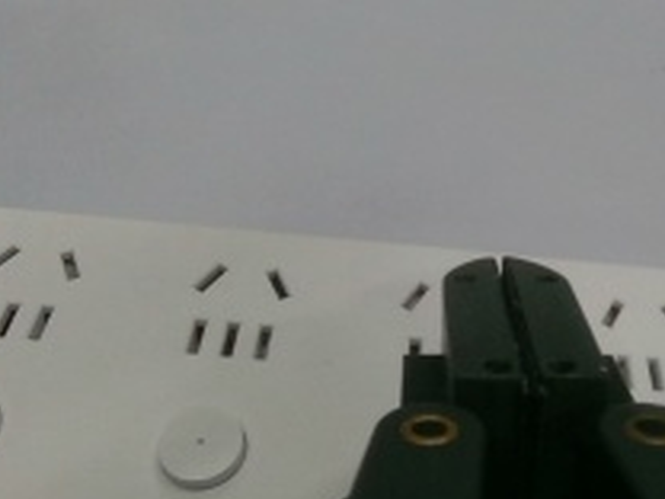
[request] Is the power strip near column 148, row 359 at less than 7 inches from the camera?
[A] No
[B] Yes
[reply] [B] Yes
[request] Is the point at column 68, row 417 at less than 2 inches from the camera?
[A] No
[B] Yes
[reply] [A] No
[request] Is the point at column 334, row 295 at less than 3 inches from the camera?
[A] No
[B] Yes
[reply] [A] No
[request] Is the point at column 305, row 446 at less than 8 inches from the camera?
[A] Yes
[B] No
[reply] [A] Yes
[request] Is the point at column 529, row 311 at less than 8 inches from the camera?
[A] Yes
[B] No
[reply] [A] Yes
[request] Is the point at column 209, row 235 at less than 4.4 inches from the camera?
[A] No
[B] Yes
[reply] [A] No
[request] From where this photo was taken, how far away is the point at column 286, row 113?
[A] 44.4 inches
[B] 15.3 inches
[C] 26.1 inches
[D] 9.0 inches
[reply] [D] 9.0 inches
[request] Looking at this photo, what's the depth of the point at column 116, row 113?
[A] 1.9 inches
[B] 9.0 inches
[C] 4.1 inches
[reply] [B] 9.0 inches
